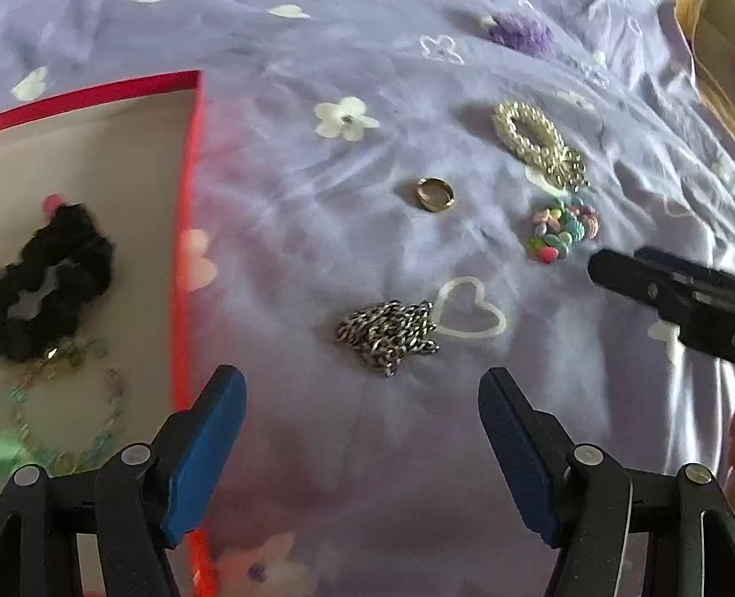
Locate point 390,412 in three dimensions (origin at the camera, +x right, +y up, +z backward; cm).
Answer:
(1.0, -4.7, -16.5)

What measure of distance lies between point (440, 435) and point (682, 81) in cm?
81.4

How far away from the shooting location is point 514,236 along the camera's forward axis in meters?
0.232

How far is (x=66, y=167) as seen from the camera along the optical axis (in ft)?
0.656

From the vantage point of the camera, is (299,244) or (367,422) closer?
(367,422)

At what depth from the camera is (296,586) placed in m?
0.117

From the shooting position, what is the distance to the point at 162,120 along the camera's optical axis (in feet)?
0.730

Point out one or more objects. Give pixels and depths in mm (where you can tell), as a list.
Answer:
- gold ring (435, 194)
- red-rimmed box (139, 195): 196 mm
- silver chain (388, 334)
- black scrunchie (42, 282): 154 mm

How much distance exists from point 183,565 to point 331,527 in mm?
57

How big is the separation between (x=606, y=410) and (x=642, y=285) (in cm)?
6.3

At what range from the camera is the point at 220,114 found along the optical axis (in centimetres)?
23.9

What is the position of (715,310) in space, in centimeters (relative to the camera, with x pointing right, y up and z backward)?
(12.3, -0.7, -10.7)

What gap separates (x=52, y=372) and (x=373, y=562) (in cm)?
15.5

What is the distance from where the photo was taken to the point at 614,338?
199 mm

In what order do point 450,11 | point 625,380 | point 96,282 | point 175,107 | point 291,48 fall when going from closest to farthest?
1. point 96,282
2. point 625,380
3. point 175,107
4. point 291,48
5. point 450,11

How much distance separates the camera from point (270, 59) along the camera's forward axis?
26.5 centimetres

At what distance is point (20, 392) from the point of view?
13.6 cm
